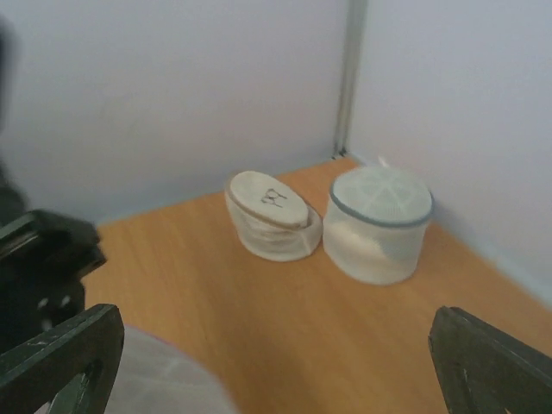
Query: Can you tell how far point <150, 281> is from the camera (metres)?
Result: 0.560
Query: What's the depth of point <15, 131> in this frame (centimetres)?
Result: 57.0
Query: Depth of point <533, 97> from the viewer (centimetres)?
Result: 47.5
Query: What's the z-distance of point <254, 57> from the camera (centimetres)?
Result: 67.4
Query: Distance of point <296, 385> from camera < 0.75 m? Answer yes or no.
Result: Yes
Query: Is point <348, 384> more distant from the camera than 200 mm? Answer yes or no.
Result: Yes
